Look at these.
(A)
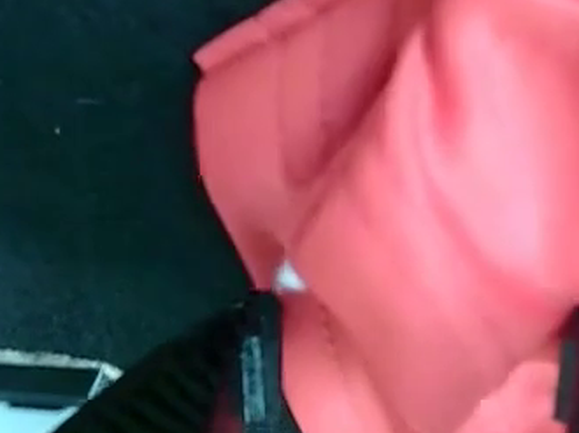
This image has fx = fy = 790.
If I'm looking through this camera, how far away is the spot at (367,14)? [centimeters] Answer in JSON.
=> {"result_cm": 11}
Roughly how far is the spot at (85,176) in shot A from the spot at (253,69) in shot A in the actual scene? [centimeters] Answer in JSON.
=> {"result_cm": 3}
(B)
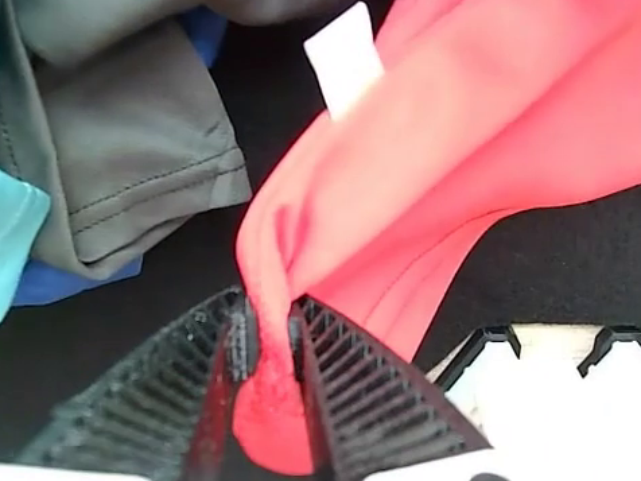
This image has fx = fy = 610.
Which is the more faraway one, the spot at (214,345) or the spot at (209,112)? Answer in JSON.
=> {"result": "spot at (209,112)"}
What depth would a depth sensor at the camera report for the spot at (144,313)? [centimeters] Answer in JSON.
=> {"result_cm": 27}
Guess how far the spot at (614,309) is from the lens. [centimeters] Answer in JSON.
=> {"result_cm": 27}
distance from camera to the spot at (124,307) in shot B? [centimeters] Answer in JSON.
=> {"result_cm": 26}
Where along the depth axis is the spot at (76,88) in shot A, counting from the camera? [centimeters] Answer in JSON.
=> {"result_cm": 12}
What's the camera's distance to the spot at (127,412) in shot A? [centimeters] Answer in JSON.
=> {"result_cm": 10}
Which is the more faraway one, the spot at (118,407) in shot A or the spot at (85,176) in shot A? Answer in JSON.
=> {"result": "spot at (85,176) in shot A"}
